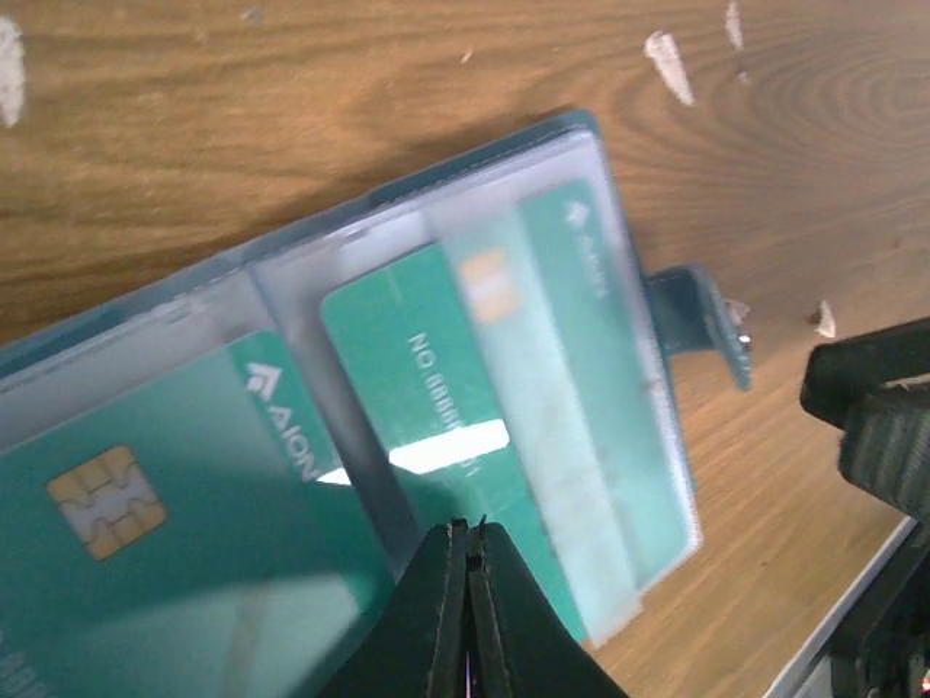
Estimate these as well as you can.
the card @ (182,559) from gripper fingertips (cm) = 4.5
